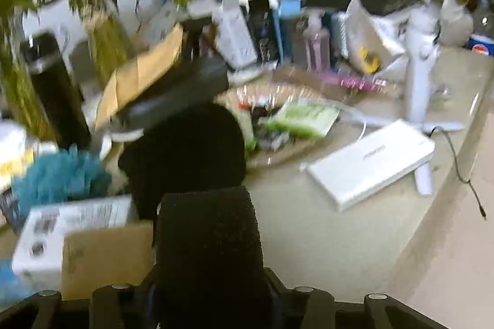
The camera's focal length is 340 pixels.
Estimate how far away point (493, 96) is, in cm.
73.6
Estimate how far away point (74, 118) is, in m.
0.50
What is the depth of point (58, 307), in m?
0.08
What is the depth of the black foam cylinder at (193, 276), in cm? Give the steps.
Physical span ≈ 3.6 cm
Endpoints: (154, 277), (266, 275)
Span in the image = √((266 − 154)² + (277 − 275)²) = 112 px
Distance = focal length × physical span / span in the image = 340 × 3.6 / 112 = 10.9 cm
